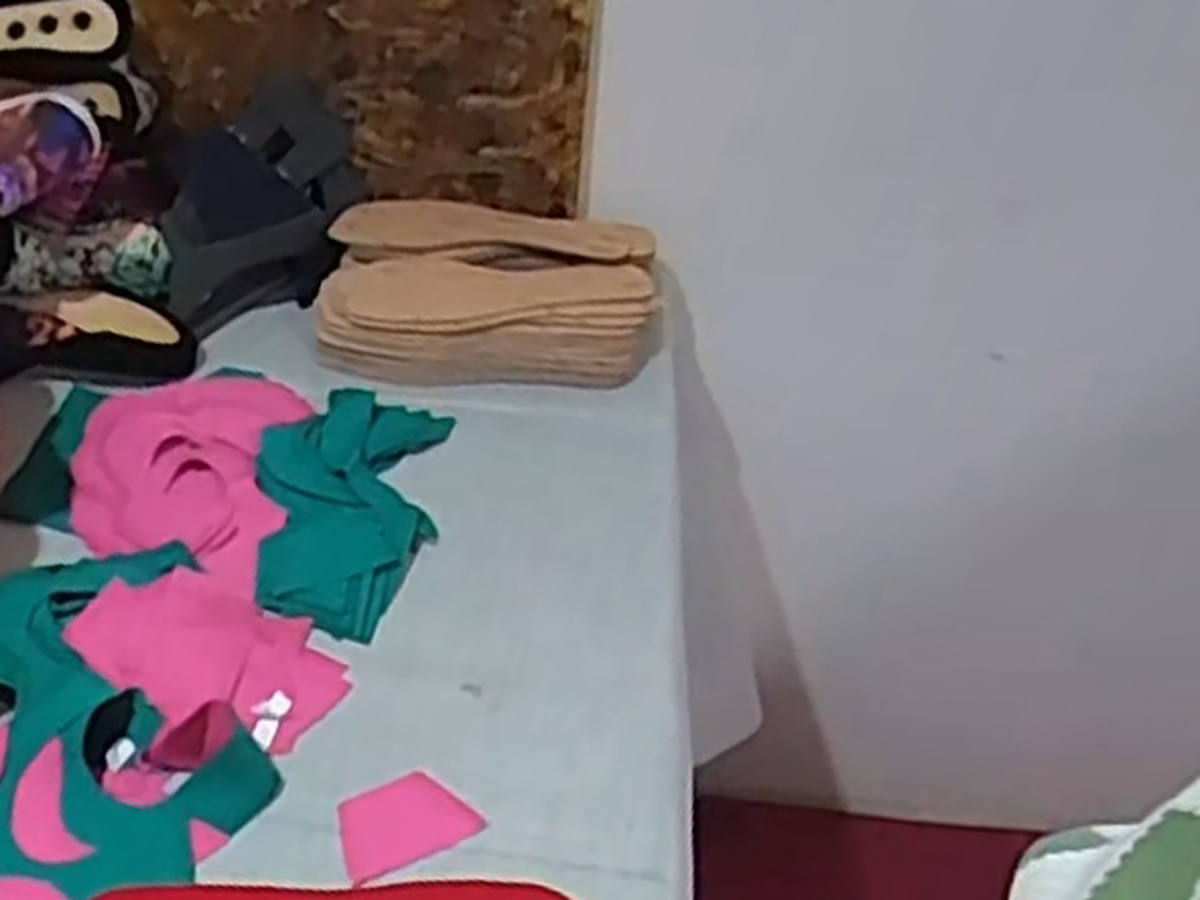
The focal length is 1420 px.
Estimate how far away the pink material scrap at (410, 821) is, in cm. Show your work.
Edge pixels: (346, 875), (484, 817)
True size ~ 8.5 cm
Apparent size = sqrt((484 - 346)**2 + (875 - 817)**2) = 150 px
Distance = focal length * true size / apparent size = 1420 * 8.5 / 150 = 80.5 cm
